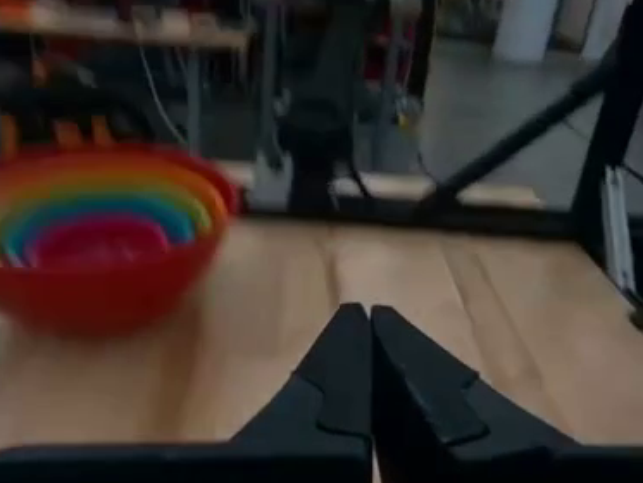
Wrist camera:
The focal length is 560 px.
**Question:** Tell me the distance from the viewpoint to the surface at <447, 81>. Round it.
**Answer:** 496cm

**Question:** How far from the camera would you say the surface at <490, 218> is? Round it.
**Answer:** 75cm

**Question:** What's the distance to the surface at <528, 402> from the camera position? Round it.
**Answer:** 46cm

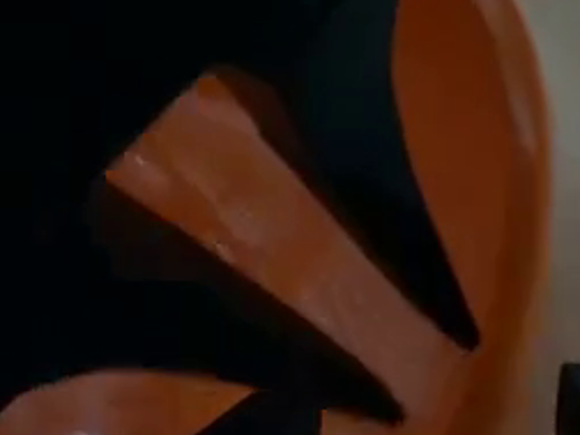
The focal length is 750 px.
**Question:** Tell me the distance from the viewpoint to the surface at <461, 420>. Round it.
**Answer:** 20cm

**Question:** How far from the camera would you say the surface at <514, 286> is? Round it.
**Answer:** 21cm

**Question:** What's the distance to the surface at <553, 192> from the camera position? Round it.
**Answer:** 21cm

